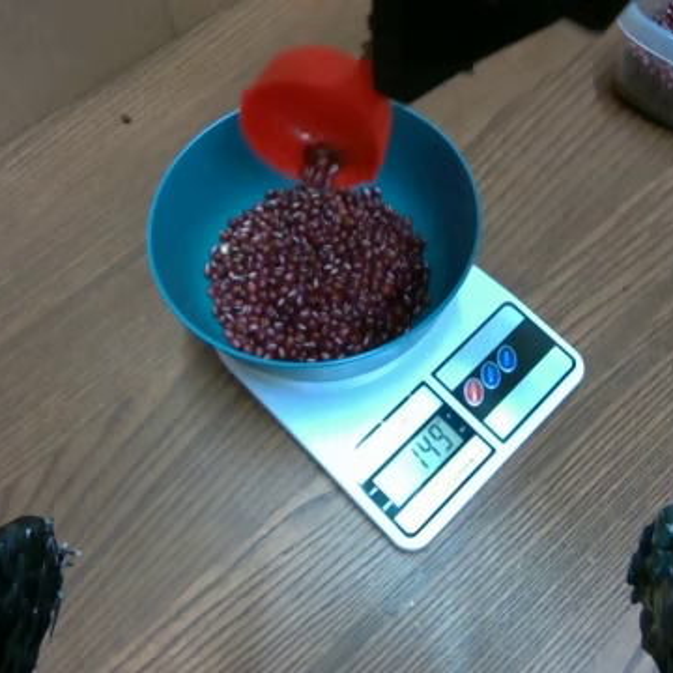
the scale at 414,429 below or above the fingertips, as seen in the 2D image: Above
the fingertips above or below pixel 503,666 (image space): Above
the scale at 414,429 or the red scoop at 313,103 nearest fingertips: The red scoop
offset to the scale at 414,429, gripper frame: Right by 32 millimeters, then down by 120 millimeters, then forward by 210 millimeters
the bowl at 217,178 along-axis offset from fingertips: 281 millimeters
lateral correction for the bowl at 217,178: Left by 79 millimeters
